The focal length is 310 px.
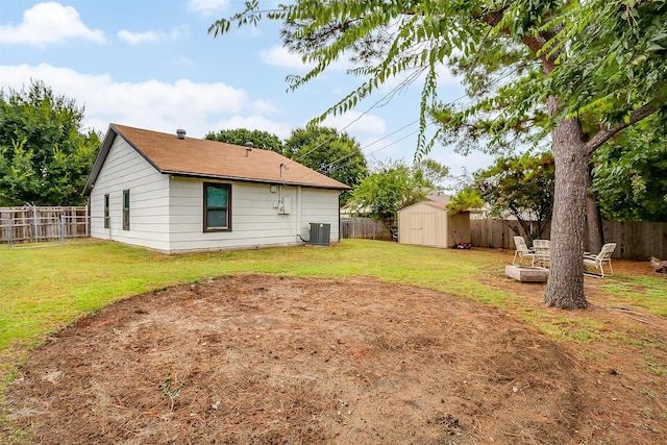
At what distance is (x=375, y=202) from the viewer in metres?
18.2

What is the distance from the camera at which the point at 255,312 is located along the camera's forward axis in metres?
4.22

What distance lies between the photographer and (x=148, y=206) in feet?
32.6

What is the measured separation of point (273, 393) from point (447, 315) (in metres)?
2.74

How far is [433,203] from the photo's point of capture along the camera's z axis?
1482cm

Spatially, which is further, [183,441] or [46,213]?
[46,213]

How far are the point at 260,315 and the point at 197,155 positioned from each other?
862 centimetres

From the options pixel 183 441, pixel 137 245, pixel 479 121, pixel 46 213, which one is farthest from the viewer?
pixel 46 213

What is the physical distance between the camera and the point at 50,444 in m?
1.74

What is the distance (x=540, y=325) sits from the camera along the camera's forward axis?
3.81 m

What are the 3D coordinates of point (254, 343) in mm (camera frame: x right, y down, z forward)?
(-798, 1227, 3154)

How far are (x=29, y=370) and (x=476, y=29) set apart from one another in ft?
13.7

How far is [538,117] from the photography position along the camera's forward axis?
9.32 metres

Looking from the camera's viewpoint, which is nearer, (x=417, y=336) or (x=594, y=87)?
(x=594, y=87)

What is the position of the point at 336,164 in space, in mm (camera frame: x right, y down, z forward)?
(251, -5623, 29953)

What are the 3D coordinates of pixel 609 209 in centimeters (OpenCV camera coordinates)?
(1058, -48, 1194)

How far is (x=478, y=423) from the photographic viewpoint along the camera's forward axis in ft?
6.44

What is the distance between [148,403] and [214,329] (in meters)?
1.38

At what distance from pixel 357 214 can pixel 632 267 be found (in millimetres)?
13479

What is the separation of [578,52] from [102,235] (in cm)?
1615

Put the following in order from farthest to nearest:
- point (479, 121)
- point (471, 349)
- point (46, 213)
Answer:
point (46, 213) > point (479, 121) > point (471, 349)

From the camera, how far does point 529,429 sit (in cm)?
192
